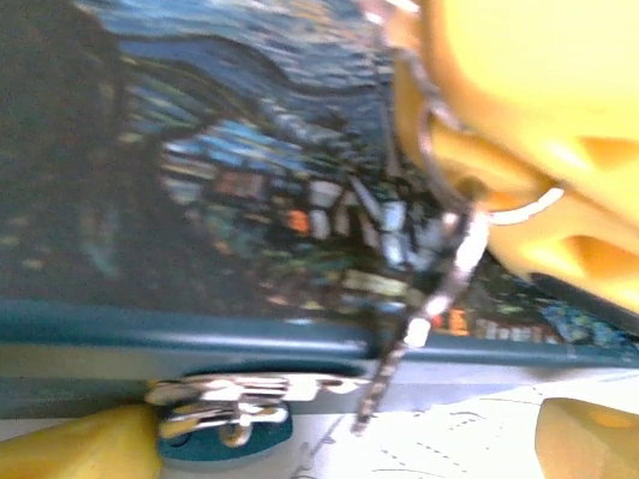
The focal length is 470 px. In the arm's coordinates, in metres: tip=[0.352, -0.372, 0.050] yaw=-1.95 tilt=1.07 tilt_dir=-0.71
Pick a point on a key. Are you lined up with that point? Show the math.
Key: at (414, 328)
Spot straight below the gripper: (349, 421)
Gap right in the image ≈ -0.020 m (measured in the arm's xy plane; from this camera angle, the point appears right of the landing spot)
Gap up in the image ≈ 0.001 m
Image right, in the arm's axes = (cos(yaw), sin(yaw)) = (cos(-1.95), sin(-1.95)) = (-0.370, -0.929)
Image up, in the arm's axes = (-sin(yaw), cos(yaw)) = (0.929, -0.370)
Move = gap right × image right + gap up × image up = -0.020 × (-0.370, -0.929) + 0.001 × (0.929, -0.370) = (0.008, 0.018) m
Target = tip + move = (0.352, -0.372) + (0.008, 0.018) = (0.360, -0.354) m
Distance to move = √(0.008² + 0.018²) = 0.01970 m
Lined up (within 0.02 m)? 0.01970 < 0.02, so yes
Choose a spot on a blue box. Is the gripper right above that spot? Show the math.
Blue box: at (193, 178)
Spot straight below the gripper: (349, 421)
Gap right in the image ≈ -0.045 m
Gap up in the image ≈ 0.012 m
Image right, in the arm's axes = (cos(yaw), sin(yaw)) = (cos(-1.95), sin(-1.95)) = (-0.370, -0.929)
Image up, in the arm's axes = (-sin(yaw), cos(yaw)) = (0.929, -0.370)
Move = gap right × image right + gap up × image up = -0.045 × (-0.370, -0.929) + 0.012 × (0.929, -0.370) = (0.028, 0.037) m
Target = tip + move = (0.352, -0.372) + (0.028, 0.037) = (0.380, -0.335) m
Distance to move = √(0.028² + 0.037²) = 0.046 m
Lined up (within 0.02 m)? 0.046 ≥ 0.02, so no
